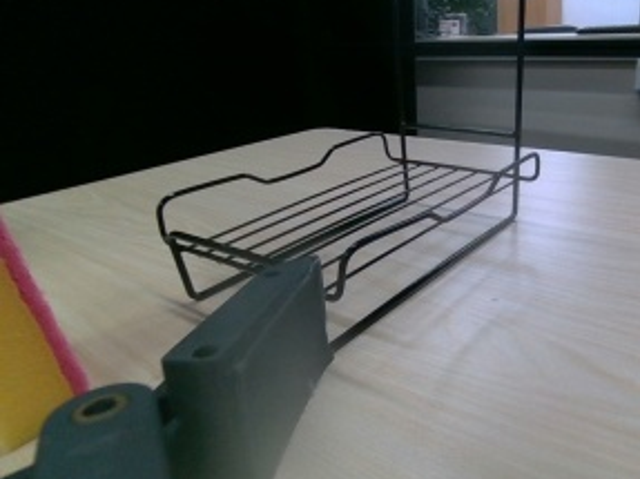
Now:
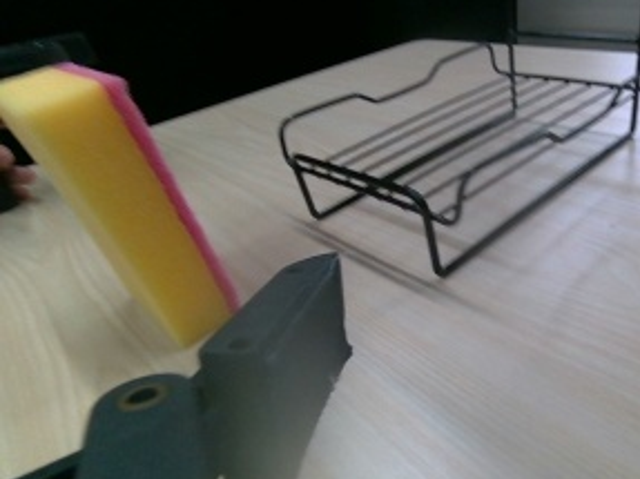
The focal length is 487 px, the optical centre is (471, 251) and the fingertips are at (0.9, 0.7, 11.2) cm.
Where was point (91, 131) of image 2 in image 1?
out of view
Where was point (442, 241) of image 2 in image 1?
[329, 318]
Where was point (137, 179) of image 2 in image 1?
out of view
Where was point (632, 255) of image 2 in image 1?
[512, 326]
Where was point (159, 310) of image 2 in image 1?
out of view
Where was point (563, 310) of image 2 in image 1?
[445, 382]
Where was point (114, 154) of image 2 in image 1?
out of view
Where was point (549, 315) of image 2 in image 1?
[432, 387]
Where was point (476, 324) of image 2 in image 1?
[357, 399]
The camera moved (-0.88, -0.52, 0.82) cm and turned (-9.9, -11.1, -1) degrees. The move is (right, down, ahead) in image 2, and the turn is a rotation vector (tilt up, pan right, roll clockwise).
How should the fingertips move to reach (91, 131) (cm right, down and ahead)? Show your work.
Match in image 1: out of view, so can't triangulate
Depth by eye ≈ 15.9 cm
Right of the camera ≈ -12.6 cm
Down from the camera ≈ -4.0 cm
Offset = (right, down, depth) − fingertips = (-12.6, -4.0, 15.9) − (0.9, 0.7, 11.2) = (-13.5, -4.7, 4.7) cm
Is that point where the fingertips would close? no
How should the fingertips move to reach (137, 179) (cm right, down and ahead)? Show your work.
Match in image 1: out of view, so can't triangulate
Depth by eye ≈ 17.3 cm
Right of the camera = (x − centre x) × depth / focal length = (137 − 471) × 17.3 / 487 = -11.9 cm
Down from the camera = (y − centre y) × depth / focal length = (179 − 251) × 17.3 / 487 = -2.6 cm
Offset = (right, down, depth) − fingertips = (-11.9, -2.6, 17.3) − (0.9, 0.7, 11.2) = (-12.8, -3.3, 6.1) cm
Is that point where the fingertips would close? no
